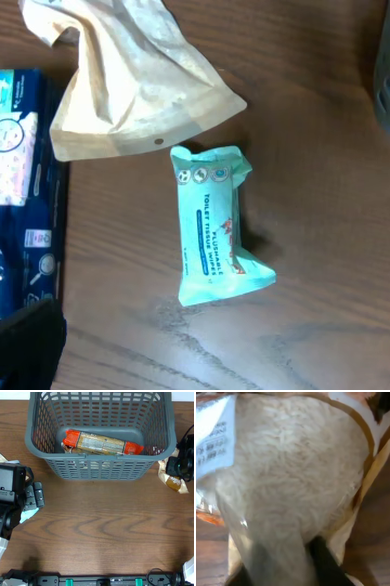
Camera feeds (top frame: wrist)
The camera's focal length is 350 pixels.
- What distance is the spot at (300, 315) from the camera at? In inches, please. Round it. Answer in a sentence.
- Measured from the camera, the spot at (300, 315) is 11in away.
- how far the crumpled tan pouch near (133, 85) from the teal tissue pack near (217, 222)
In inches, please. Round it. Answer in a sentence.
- The segment joining the crumpled tan pouch near (133, 85) and the teal tissue pack near (217, 222) has a length of 5in.
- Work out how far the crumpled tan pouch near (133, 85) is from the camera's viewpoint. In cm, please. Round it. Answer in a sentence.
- The crumpled tan pouch near (133, 85) appears at a camera distance of 29cm.
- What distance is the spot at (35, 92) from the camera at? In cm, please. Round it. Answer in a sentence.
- From the lens, the spot at (35, 92) is about 29cm away.
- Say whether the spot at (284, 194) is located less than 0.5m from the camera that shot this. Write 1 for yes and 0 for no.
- 1
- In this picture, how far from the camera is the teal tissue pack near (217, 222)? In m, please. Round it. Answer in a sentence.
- The teal tissue pack near (217, 222) sits 0.26m from the camera.
